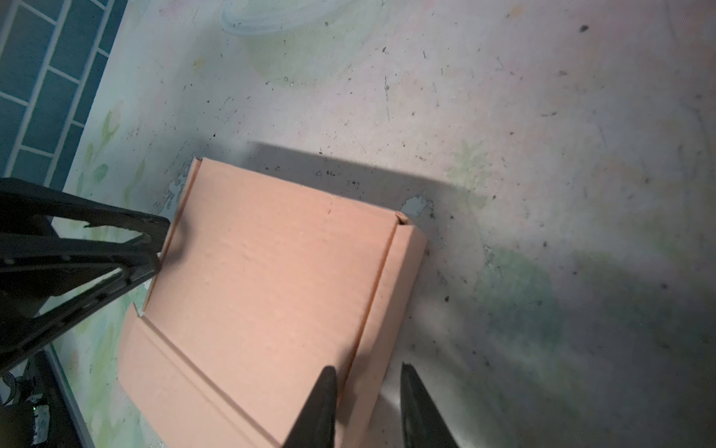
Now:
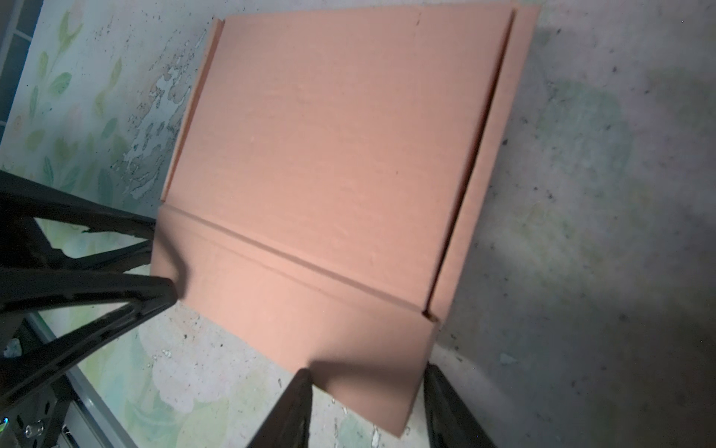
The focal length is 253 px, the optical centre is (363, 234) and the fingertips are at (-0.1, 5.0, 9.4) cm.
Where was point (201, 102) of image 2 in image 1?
[177, 233]
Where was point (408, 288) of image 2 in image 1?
out of view
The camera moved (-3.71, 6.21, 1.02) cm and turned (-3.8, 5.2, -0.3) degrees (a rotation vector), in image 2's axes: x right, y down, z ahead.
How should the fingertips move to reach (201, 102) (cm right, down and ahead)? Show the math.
In image 1: (177, 233)
Lens distortion: small
Corrected for the turn = (177, 233) rotated by (3.8, -5.2, 0.3) degrees = (138, 214)
Disparity in y = 214 - 102 = 112 px
Pixels from centre = 214 - 234 = -20 px
Depth = (focal length * move down - pixels from centre * move ahead) / disparity = (253 * 6.21 - (-20) * 1.02) / 112 = (1571.13 - (-20.4)) / 112 = 1591.53 / 112 = 14.2 cm
Right of the camera ~ -9.1 cm
Down from the camera ~ -6.9 cm
From the fingertips = (right, down, depth) - fingertips = (-9.1, -6.9, 14.2) - (-0.1, 5.0, 9.4) = (-9.0, -11.9, 4.8) cm
Would the fingertips close on that exact spot? no
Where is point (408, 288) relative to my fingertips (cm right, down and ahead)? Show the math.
In image 1: out of view, so can't triangulate
Depth ~ 8.4 cm
Right of the camera = (x - centre x) * depth / focal length = (408 - 363) * 8.4 / 253 = 1.5 cm
Down from the camera = (y - centre y) * depth / focal length = (288 - 234) * 8.4 / 253 = 1.8 cm
From the fingertips = (right, down, depth) - fingertips = (1.5, 1.8, 8.4) - (-0.1, 5.0, 9.4) = (1.6, -3.2, -1.0) cm
Would the fingertips close on that exact spot? no
